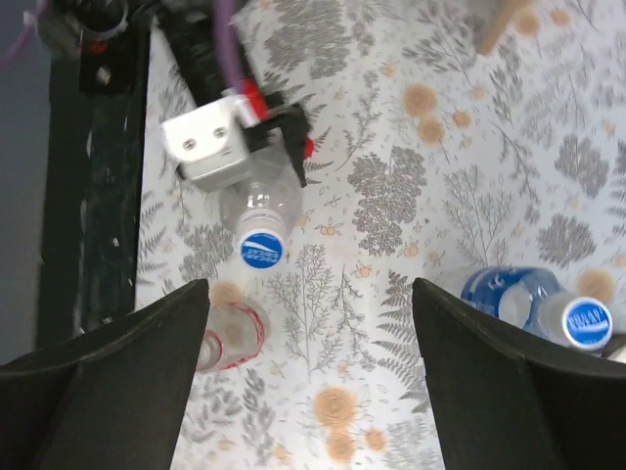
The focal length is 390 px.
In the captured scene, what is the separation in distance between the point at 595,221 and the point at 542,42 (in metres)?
0.22

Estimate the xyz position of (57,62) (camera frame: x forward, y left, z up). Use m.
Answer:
(0.495, 0.334, 0.231)

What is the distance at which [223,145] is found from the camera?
22.5 cm

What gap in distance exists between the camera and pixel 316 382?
0.43m

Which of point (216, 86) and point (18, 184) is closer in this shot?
point (216, 86)

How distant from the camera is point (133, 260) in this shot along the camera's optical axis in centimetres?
46.1

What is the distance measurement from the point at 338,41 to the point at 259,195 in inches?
12.45

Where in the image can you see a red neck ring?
[212,350]

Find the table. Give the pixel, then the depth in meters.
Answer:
(308, 289), 0.439 meters

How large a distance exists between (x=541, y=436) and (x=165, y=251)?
17.54 inches

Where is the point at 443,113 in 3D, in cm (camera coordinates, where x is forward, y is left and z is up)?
(45.1, -15.3, 14.9)

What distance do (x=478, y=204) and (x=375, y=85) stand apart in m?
0.19

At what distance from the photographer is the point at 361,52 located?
466mm

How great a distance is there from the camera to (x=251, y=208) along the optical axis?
0.24 metres

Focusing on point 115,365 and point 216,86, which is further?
point 216,86

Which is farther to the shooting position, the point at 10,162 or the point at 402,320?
the point at 10,162

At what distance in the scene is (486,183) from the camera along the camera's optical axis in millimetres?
438

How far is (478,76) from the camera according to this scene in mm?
453

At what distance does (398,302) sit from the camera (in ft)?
1.41

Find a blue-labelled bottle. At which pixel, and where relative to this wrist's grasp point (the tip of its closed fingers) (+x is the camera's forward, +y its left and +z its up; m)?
[514,294], offset (0.111, -0.138, -0.018)

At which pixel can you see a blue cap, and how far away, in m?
(587, 323), 0.217 m
